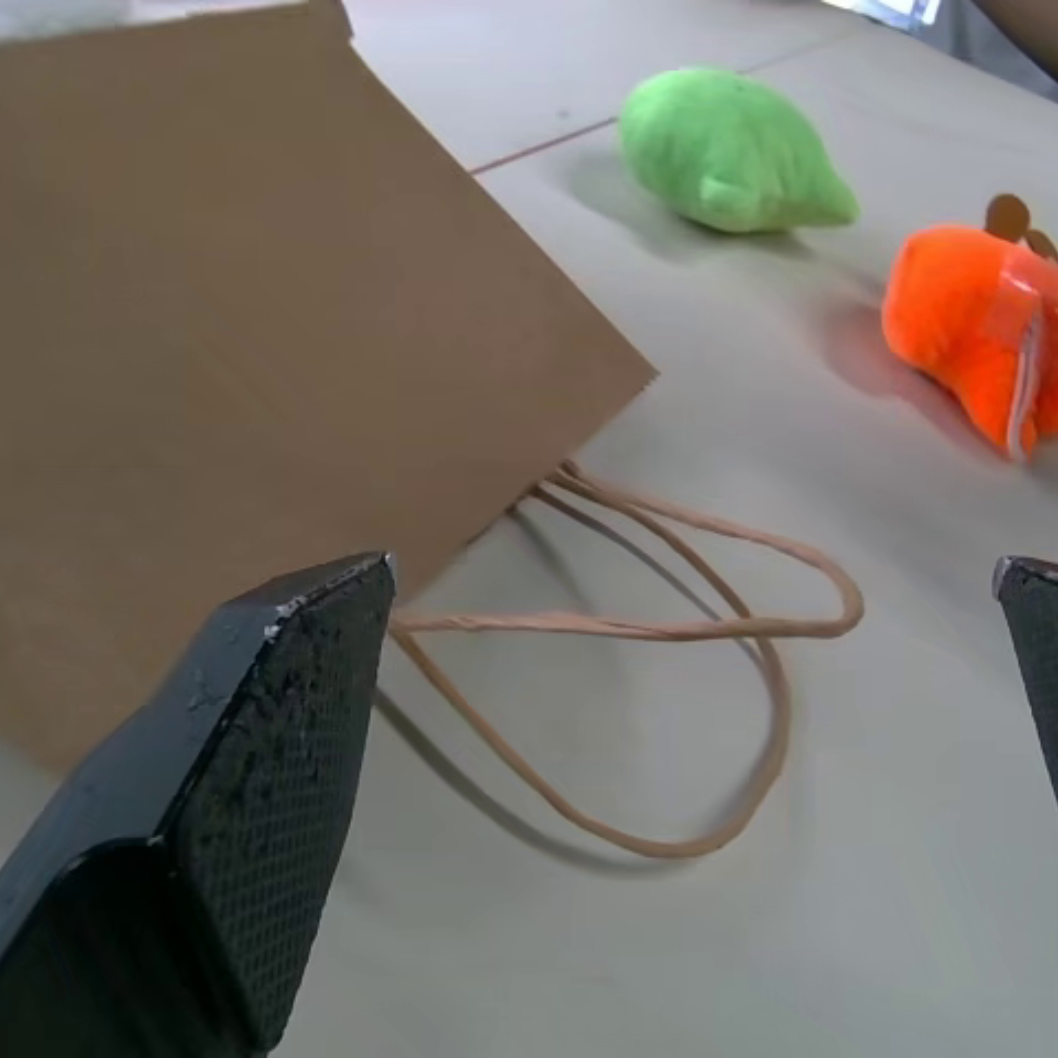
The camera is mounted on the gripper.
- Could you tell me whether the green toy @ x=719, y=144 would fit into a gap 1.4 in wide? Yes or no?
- no
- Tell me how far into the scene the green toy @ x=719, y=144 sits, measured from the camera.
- 34.0 cm
